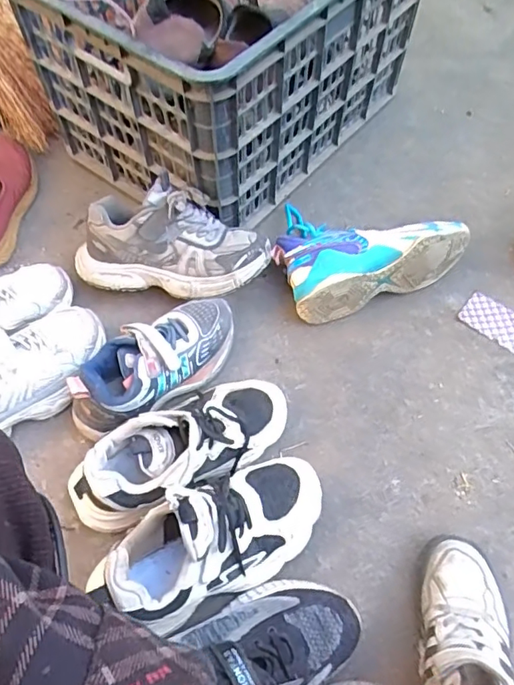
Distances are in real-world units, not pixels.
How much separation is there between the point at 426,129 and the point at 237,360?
20.52 inches

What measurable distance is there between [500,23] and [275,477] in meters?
1.011

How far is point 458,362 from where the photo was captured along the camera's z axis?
67.4 centimetres

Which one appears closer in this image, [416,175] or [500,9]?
[416,175]

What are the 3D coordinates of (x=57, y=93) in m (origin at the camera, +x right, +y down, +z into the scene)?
(-0.281, -0.352, 0.758)

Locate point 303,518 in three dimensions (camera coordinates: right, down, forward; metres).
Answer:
(0.047, 0.178, 0.544)

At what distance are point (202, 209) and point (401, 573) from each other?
0.475 meters

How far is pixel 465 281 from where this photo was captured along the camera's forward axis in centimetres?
73.4

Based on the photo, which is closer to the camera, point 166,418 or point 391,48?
point 166,418

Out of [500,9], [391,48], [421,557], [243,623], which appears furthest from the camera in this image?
[500,9]

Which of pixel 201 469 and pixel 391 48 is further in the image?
pixel 391 48

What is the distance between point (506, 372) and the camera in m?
0.666

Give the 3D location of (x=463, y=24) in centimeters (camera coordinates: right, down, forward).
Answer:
(40.0, -61.7, 104.0)

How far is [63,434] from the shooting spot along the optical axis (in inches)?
25.22

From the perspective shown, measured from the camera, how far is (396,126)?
0.883 metres

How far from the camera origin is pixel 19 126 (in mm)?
822

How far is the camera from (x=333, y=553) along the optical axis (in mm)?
562

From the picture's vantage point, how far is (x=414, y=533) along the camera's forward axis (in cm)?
57.0

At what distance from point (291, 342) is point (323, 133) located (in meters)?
0.337

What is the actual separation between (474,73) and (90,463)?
909mm

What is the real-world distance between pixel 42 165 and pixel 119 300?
1.071ft

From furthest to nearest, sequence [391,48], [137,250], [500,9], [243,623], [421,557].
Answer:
1. [500,9]
2. [391,48]
3. [137,250]
4. [421,557]
5. [243,623]

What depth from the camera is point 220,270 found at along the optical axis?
66.7 centimetres
